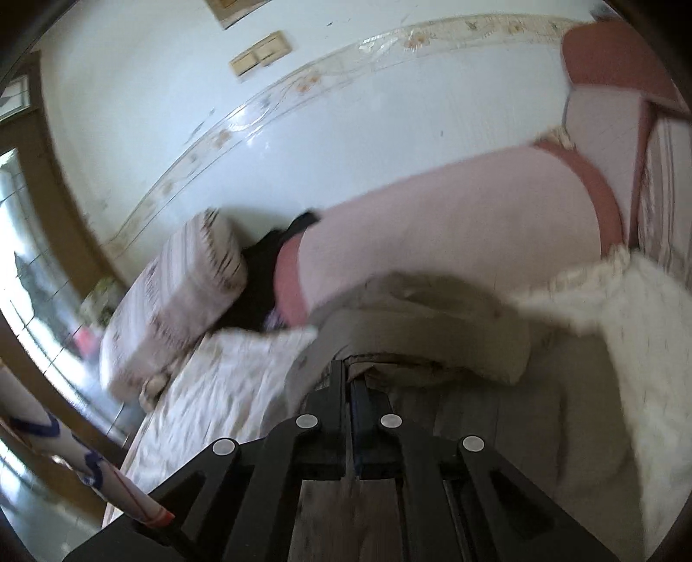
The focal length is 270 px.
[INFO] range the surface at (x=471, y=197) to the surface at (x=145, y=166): 106.4 centimetres
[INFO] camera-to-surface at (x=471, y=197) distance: 43.5 centimetres
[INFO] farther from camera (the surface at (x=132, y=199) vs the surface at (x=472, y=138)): The surface at (x=132, y=199)
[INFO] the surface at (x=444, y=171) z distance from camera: 55.3 centimetres
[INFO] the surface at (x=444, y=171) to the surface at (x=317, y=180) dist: 34.5 centimetres
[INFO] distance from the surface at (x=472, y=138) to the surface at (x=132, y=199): 123.7 centimetres
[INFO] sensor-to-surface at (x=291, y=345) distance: 57.6 centimetres
